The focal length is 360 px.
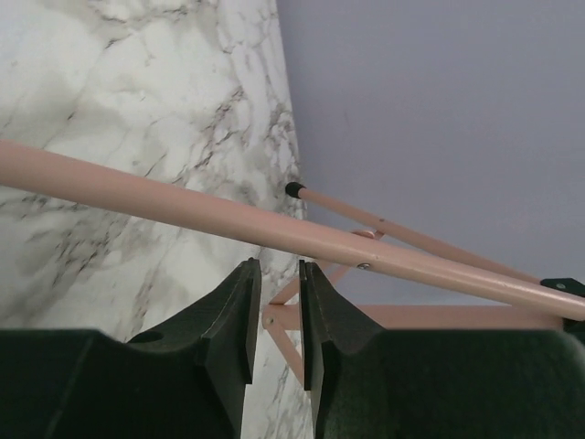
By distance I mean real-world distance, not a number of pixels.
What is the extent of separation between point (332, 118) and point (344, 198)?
0.412 ft

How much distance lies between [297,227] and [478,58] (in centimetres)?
47.1

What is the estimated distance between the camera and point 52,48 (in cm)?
15.2

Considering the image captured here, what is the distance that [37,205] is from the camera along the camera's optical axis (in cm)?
14.2

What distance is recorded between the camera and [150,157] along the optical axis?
21.0 centimetres

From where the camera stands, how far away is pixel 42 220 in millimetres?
144

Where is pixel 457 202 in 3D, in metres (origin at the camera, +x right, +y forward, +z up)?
(0.241, 0.532, 0.032)

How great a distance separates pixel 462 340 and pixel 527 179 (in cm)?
56.3

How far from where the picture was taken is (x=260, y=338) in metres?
0.354

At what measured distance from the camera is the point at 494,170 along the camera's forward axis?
1.652 ft

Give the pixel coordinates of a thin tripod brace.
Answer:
[279,343]

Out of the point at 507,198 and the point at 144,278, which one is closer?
the point at 144,278

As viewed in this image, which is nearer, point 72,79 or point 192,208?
point 192,208

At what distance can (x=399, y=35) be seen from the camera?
47.2 centimetres

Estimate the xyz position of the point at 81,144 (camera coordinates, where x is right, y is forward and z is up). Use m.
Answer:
(-0.099, 0.164, 0.037)

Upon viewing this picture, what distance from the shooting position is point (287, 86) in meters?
0.494

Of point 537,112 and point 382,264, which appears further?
point 537,112

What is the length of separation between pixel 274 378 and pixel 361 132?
1.161 ft
